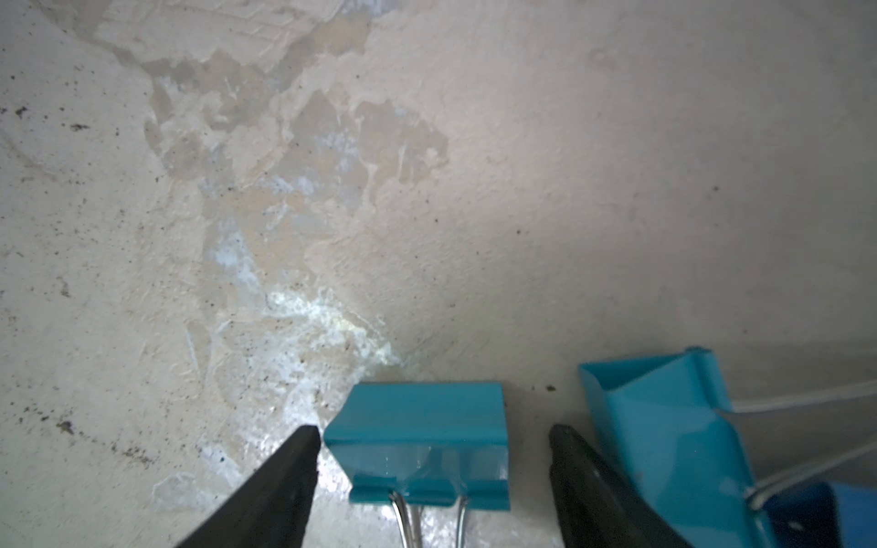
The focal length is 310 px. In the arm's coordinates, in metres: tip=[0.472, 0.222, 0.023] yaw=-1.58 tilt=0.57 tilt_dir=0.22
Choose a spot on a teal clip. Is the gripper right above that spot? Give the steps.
Teal clip: pixel (421, 417)
Going straight down, the gripper lands at: (435, 447)
Error right in the image ≈ -0.003 m
Error up in the image ≈ 0.012 m
Image right, in the arm's axes = (cos(yaw), sin(yaw)) = (cos(-1.58), sin(-1.58)) = (-0.009, -1.000)
Image up, in the arm's axes = (-sin(yaw), cos(yaw)) = (1.000, -0.009)
Move = error right × image right + error up × image up = -0.003 × (-0.009, -1.000) + 0.012 × (1.000, -0.009) = (0.012, 0.003) m
Target = tip + move = (0.472, 0.222) + (0.012, 0.003) = (0.484, 0.225) m
Distance to move = √(0.012² + 0.003²) = 0.012 m
Lined up (within 0.02 m)? 0.012 < 0.02, so yes
